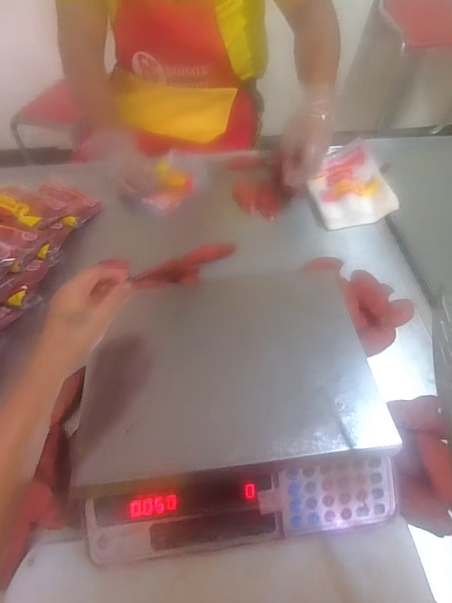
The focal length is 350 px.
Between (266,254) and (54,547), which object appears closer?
(54,547)

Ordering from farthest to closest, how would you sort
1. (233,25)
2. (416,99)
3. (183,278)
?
(416,99) > (233,25) > (183,278)

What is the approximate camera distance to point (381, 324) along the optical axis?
1.863 ft

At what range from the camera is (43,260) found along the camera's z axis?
2.134 ft

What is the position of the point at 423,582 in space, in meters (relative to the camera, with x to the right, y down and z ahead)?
(0.218, 0.309, 0.396)

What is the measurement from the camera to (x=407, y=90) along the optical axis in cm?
180.4

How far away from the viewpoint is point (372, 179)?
742 millimetres

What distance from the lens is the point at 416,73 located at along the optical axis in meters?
1.728

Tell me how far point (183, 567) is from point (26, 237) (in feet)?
1.843

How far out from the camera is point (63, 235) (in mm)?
700

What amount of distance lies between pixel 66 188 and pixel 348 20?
176.4cm

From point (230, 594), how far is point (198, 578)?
37 millimetres

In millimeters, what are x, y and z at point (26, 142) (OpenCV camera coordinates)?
(-952, -766, 1649)

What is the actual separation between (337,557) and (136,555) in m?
0.224

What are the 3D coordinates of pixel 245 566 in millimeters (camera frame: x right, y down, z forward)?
(21, 288, 392)

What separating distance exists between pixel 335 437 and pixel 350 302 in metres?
0.261

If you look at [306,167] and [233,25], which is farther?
[233,25]

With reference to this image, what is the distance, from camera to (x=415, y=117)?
1.890 m

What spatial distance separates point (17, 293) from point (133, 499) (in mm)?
400

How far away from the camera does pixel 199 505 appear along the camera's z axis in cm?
39.2

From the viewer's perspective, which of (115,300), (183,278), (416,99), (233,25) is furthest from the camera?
(416,99)

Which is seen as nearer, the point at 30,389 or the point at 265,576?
the point at 30,389

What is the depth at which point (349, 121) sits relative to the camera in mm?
1802
